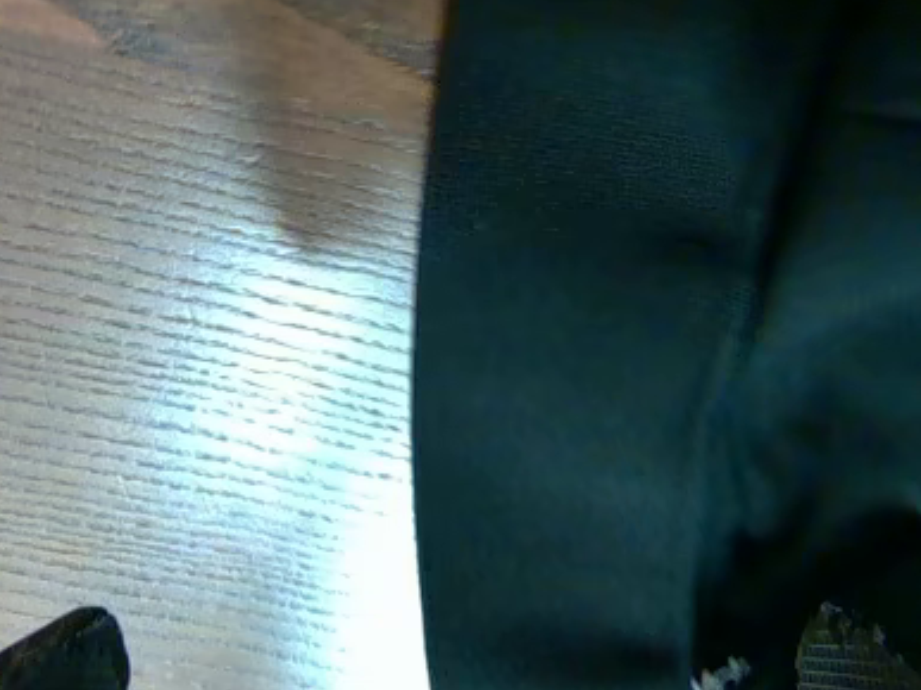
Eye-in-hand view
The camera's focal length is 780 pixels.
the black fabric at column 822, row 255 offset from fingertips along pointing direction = 0.073 m
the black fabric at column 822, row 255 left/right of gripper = right
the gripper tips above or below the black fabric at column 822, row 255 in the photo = below
